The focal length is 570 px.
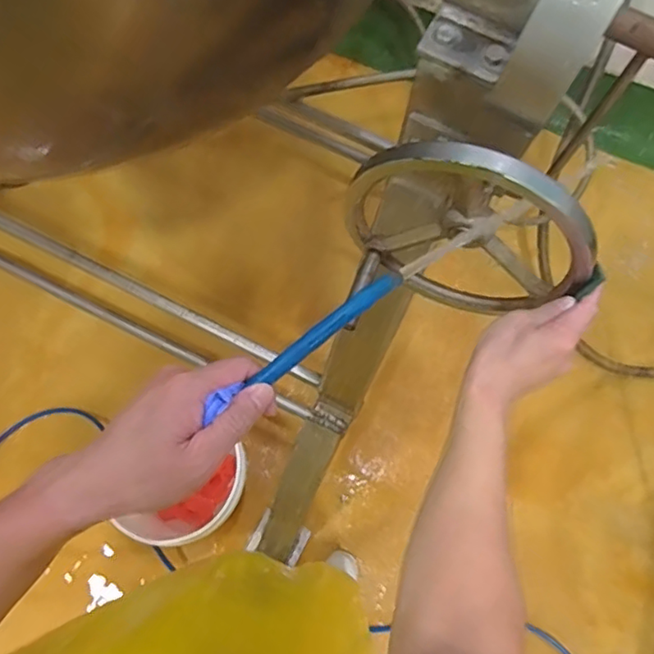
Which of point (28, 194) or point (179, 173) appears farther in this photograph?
point (179, 173)

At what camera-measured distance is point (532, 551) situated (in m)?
1.416

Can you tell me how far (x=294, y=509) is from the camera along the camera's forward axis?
46.36 inches

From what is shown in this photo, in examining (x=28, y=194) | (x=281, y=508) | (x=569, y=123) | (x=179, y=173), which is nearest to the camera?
(x=281, y=508)

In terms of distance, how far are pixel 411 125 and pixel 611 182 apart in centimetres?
130.2

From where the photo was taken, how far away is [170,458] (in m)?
0.338

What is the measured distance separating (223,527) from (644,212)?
1402mm

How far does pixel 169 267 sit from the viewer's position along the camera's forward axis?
5.706 ft

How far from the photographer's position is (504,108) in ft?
1.458

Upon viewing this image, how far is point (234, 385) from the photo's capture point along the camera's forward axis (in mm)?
363

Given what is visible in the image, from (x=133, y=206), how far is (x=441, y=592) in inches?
60.24

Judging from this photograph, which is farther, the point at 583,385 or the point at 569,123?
the point at 583,385

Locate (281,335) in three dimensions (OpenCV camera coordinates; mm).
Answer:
(-122, 22, 1512)

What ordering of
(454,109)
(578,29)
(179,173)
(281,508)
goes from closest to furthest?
(578,29) < (454,109) < (281,508) < (179,173)

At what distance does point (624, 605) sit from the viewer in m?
1.353

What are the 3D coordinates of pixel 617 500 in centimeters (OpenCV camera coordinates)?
(72.6, 43.3, 142.9)

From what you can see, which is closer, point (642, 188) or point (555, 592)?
point (555, 592)

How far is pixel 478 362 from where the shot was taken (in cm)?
50.8

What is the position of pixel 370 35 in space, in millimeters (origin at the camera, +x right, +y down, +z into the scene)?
(131, -879, 1730)

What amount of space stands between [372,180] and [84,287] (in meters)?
1.286

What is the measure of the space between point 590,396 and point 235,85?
129.4 cm

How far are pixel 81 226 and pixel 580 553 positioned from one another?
61.87 inches

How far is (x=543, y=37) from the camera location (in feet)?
1.313
